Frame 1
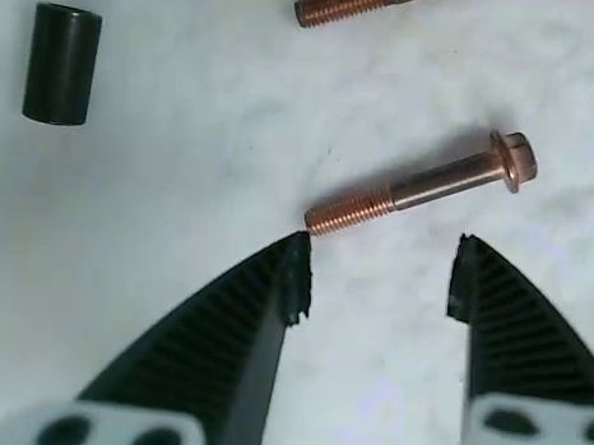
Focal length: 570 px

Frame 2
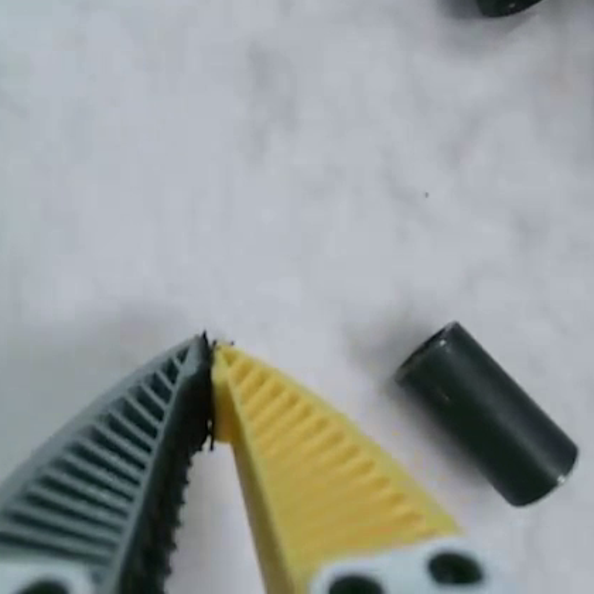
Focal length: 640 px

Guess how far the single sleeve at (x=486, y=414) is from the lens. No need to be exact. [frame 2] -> I'd say 12 centimeters.
